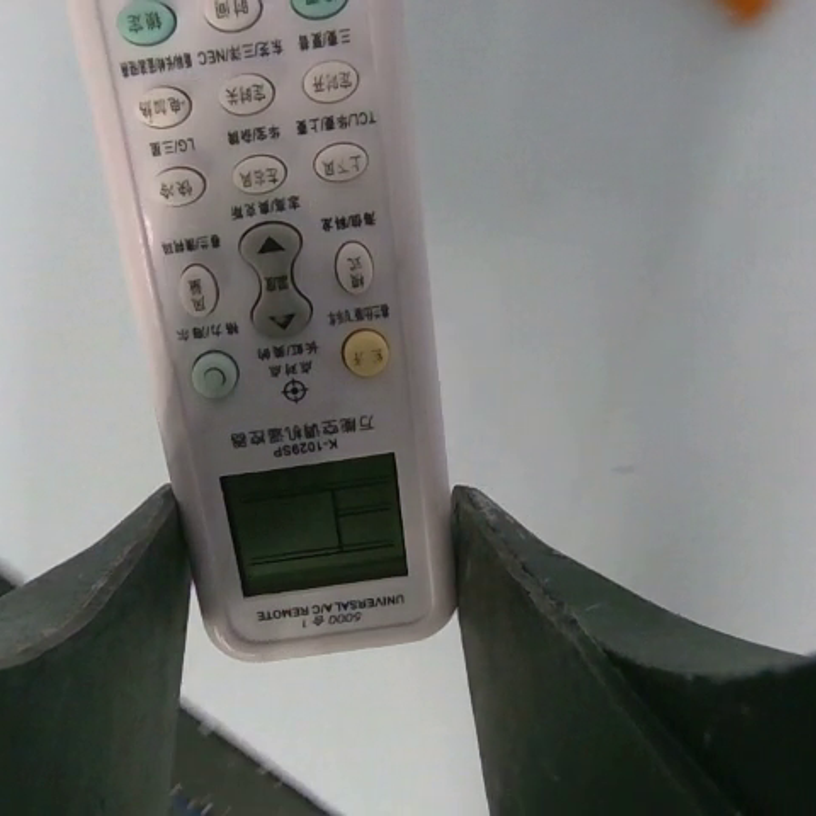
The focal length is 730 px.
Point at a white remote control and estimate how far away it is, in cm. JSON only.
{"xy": [245, 89], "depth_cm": 10.5}
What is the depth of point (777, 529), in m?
0.219
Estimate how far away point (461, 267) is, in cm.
25.1
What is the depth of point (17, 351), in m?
0.382
